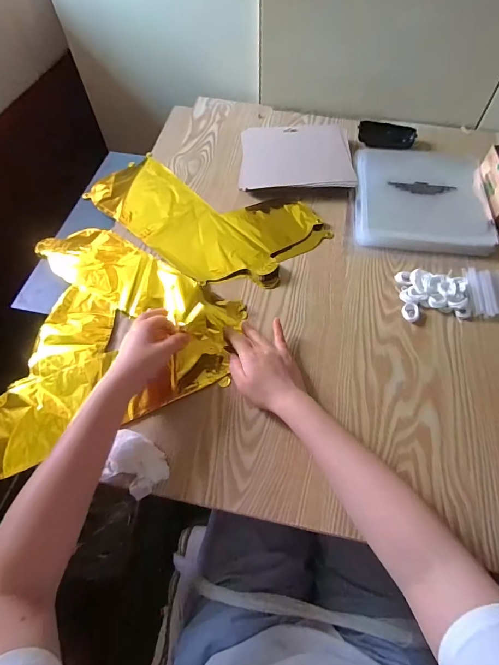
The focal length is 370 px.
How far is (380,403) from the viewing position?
48.3 cm

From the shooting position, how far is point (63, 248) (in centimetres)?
63.0

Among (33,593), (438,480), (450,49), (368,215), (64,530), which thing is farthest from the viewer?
(450,49)

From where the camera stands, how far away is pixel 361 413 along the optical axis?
0.476m

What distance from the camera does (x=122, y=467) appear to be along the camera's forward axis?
437mm

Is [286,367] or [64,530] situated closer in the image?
[64,530]

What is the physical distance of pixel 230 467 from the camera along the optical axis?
44.4cm

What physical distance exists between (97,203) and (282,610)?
0.720 metres

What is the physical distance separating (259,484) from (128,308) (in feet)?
1.024

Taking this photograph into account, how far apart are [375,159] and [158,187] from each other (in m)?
0.404

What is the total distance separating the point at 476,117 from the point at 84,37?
907 millimetres

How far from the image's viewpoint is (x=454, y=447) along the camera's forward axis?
458 mm

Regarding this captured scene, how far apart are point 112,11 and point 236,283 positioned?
0.791 m

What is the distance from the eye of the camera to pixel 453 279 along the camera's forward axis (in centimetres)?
56.6

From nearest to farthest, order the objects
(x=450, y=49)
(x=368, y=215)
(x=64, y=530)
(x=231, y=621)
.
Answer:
(x=64, y=530) → (x=231, y=621) → (x=368, y=215) → (x=450, y=49)

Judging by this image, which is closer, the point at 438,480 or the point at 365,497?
the point at 365,497

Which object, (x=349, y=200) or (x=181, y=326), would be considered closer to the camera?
(x=181, y=326)

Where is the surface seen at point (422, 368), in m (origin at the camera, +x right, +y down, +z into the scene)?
(0.235, 0.049, 0.506)

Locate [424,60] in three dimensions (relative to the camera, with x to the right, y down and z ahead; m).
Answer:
(0.351, -0.546, 0.748)

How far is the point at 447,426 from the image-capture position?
47.1cm

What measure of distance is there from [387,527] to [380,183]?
0.552 m

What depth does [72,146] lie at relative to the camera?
3.255 ft

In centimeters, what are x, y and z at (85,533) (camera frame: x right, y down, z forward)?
(-36.3, 44.6, 82.6)
